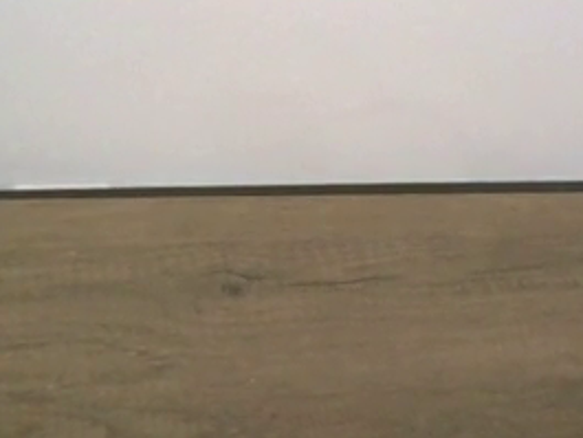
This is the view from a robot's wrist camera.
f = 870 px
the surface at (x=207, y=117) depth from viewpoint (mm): 597
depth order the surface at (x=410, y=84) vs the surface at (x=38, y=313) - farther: surface at (x=410, y=84)
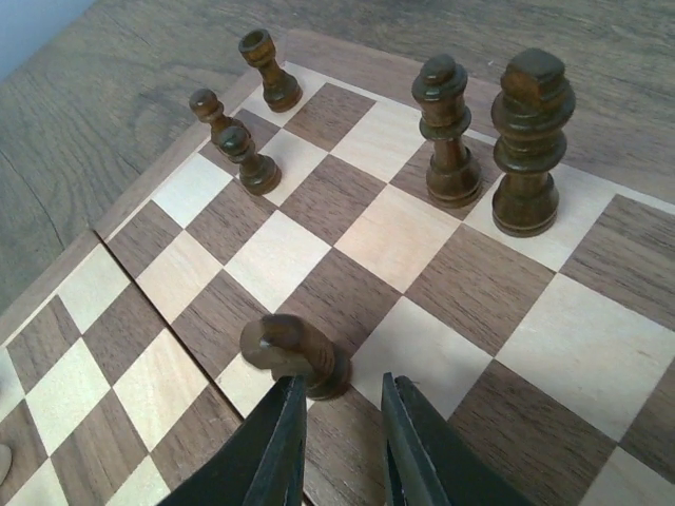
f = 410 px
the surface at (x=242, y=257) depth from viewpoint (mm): 151
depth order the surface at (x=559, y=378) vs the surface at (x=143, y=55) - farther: surface at (x=143, y=55)
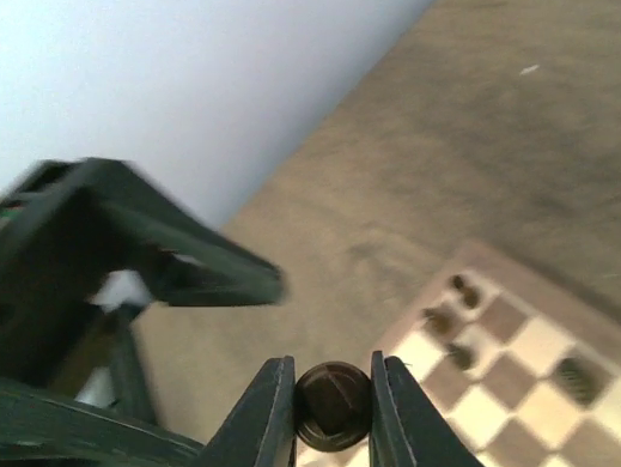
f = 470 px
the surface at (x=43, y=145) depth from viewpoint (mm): 548
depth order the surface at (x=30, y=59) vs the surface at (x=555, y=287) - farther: surface at (x=30, y=59)
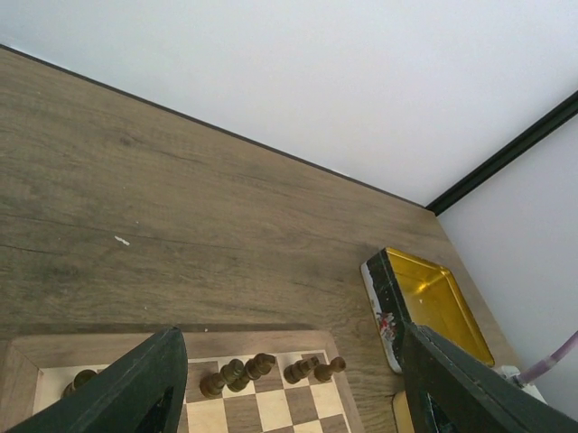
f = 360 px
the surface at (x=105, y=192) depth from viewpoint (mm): 363
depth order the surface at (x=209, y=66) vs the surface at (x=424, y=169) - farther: surface at (x=424, y=169)
